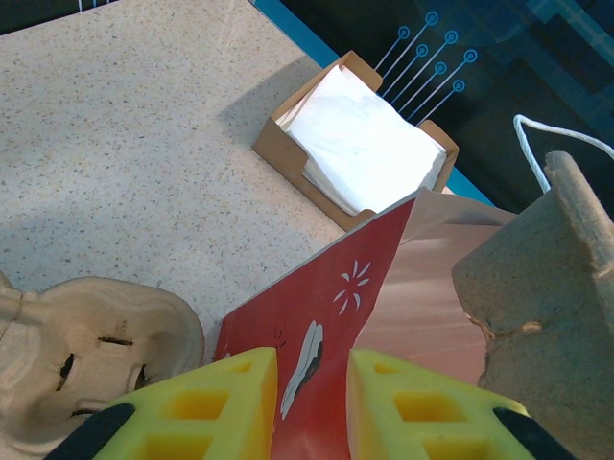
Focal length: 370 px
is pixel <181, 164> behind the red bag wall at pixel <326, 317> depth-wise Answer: Yep.
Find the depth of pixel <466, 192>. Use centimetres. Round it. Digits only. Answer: 60
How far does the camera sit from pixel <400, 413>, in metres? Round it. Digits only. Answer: 0.07
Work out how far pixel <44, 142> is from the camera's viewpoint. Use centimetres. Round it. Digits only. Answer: 34
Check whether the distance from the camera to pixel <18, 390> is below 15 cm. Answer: Nope.
